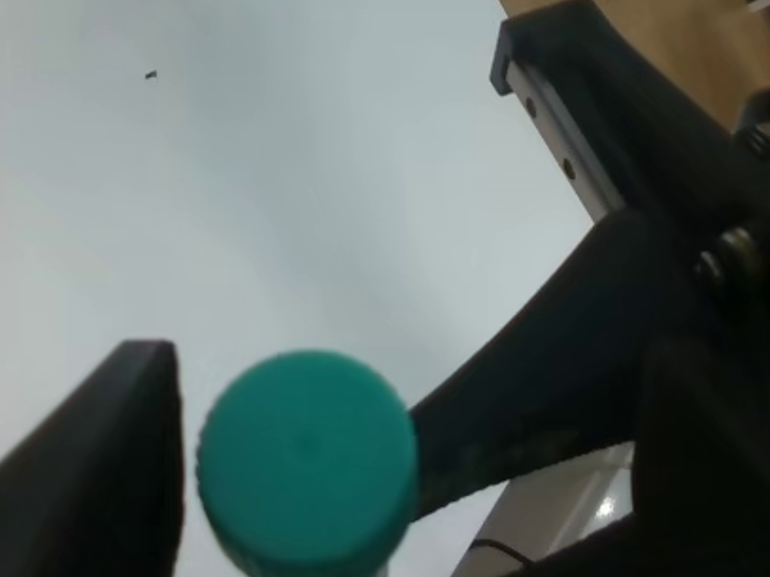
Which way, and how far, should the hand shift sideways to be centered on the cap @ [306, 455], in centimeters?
1.0 cm to the left
